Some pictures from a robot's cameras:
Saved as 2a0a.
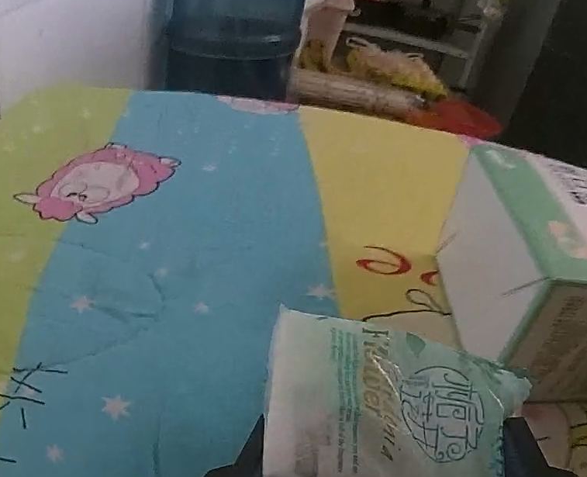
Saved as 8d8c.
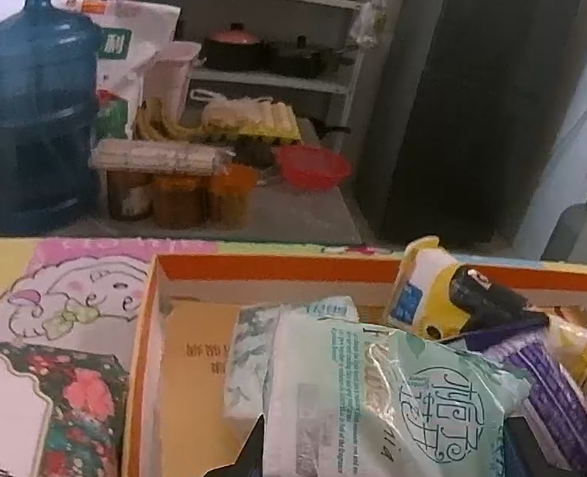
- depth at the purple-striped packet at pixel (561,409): 14 cm
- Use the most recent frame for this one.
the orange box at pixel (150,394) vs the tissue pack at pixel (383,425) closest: The tissue pack
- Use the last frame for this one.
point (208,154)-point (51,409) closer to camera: Point (51,409)
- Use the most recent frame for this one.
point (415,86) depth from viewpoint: 170 cm
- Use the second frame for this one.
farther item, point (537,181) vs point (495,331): Point (537,181)
